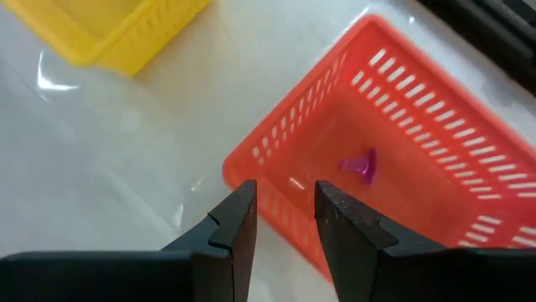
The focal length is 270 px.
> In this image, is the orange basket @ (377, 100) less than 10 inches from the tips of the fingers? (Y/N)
Y.
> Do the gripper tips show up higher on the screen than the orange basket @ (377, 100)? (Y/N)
N.
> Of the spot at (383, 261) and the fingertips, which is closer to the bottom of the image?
The spot at (383, 261).
